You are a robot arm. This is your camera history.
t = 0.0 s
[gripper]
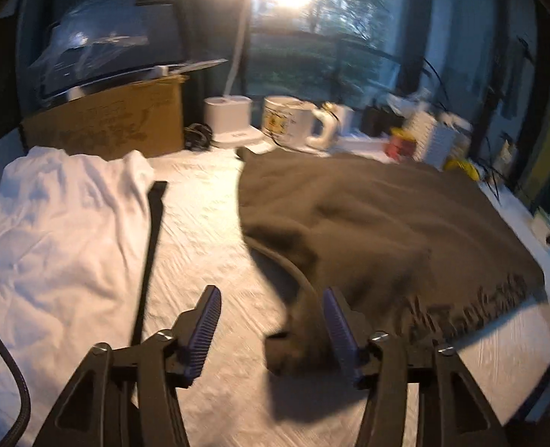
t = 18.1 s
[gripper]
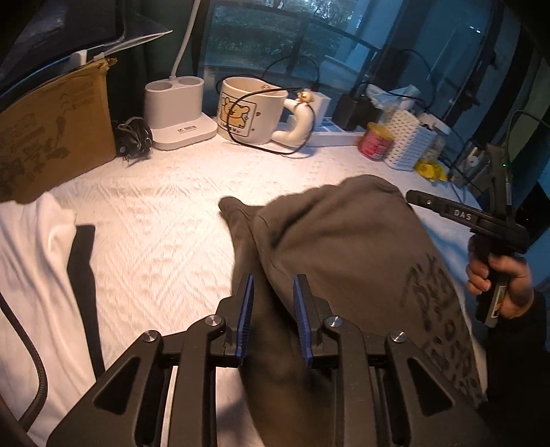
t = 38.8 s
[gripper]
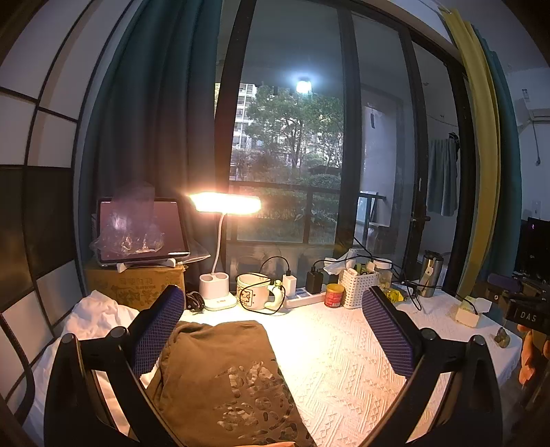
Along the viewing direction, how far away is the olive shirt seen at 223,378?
roughly 281 millimeters
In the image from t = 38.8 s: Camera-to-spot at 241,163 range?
roughly 639 millimeters
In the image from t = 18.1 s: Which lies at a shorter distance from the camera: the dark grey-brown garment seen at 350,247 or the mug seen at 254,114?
the dark grey-brown garment
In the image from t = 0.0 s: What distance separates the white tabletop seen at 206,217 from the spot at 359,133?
roughly 384 millimeters
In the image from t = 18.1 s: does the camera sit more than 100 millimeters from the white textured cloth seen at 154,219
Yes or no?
yes
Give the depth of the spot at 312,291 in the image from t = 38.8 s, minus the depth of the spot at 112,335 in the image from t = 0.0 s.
514 millimeters
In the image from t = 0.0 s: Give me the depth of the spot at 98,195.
roughly 203 millimeters
